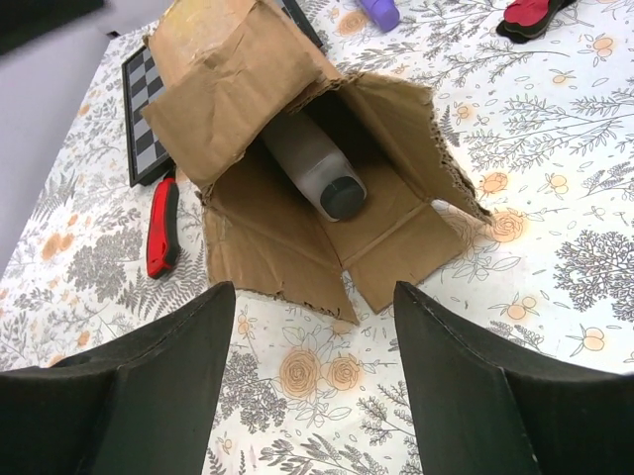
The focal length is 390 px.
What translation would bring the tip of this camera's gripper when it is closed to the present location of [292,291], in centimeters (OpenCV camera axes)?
(-1.5, 1.3, 10.3)

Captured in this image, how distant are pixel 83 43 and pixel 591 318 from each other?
39.76 inches

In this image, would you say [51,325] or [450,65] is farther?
[51,325]

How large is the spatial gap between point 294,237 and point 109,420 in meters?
0.243

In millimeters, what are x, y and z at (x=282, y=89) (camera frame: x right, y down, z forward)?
(-17, -74, 189)

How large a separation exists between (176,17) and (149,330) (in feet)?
1.009

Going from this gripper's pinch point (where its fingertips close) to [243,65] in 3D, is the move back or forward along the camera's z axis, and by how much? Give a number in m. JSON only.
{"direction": "forward", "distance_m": 0.044}

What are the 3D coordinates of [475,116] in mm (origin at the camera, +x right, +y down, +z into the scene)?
(141, -113, 347)

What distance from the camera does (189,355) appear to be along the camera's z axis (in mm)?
98

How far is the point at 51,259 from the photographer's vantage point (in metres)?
0.601

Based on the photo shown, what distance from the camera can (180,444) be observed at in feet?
0.302

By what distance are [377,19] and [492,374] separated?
1.481 ft

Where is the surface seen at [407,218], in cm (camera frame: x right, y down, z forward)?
(7.8, -2.0, 33.5)

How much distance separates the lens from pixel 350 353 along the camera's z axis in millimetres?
319

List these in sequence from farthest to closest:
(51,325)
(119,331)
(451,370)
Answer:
(51,325) → (119,331) → (451,370)

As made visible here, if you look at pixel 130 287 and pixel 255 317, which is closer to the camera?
pixel 255 317

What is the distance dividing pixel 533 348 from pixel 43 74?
0.934 metres

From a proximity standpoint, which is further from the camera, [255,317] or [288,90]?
[255,317]

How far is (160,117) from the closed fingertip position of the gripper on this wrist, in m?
0.129

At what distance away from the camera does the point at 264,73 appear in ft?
0.624

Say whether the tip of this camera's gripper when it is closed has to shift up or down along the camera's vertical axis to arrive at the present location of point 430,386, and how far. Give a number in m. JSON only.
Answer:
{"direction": "down", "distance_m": 0.019}

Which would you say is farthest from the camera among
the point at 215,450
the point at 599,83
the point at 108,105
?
the point at 108,105

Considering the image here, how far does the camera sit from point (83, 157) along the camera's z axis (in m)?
0.679

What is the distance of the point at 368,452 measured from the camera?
0.284m

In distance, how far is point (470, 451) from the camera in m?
0.076

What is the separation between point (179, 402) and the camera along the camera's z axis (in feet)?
0.301

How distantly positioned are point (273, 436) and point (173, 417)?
0.871ft
